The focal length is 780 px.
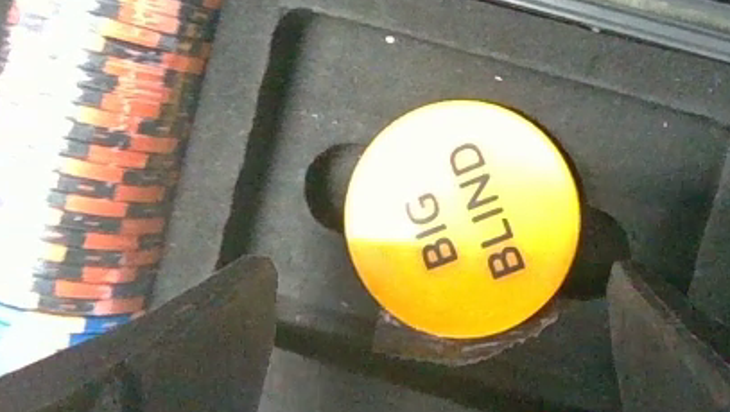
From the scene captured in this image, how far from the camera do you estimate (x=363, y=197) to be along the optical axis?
0.507 feet

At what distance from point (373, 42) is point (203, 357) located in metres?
0.077

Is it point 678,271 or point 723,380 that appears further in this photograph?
point 678,271

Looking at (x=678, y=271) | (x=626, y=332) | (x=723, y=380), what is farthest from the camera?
(x=678, y=271)

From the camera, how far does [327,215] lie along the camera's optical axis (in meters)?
0.171

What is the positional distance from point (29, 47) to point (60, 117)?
0.55 inches

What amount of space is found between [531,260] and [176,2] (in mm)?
82

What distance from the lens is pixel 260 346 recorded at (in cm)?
14.3

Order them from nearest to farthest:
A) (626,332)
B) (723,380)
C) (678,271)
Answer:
(723,380), (626,332), (678,271)

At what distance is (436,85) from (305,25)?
0.096ft

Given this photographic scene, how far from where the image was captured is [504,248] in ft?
0.485

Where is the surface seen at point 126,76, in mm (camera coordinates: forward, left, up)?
(149, 43, 24)

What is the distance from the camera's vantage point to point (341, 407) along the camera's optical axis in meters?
0.161

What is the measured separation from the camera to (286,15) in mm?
155

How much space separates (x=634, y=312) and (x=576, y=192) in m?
0.031

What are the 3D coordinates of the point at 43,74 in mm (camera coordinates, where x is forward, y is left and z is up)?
(150, 58, 24)

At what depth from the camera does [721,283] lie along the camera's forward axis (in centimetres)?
14.1

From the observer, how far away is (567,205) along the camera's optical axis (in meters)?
0.144

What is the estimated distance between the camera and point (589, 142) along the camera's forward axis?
6.11 inches

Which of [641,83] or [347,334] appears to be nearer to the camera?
[641,83]

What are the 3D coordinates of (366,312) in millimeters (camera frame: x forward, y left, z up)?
(169, -1, -23)

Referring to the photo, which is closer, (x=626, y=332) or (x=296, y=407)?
(x=626, y=332)

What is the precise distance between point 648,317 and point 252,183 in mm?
87
